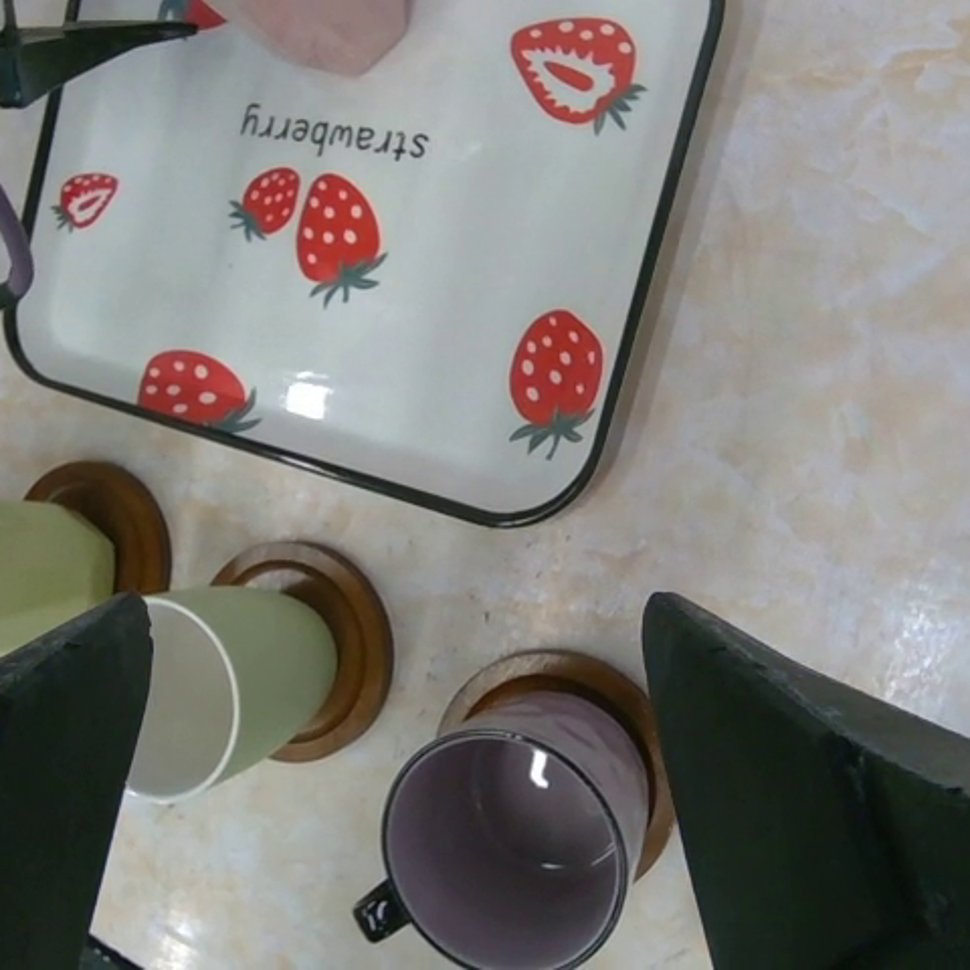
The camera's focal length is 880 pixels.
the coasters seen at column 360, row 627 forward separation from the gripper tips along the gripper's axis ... 141 millimetres
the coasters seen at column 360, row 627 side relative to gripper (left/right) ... Left
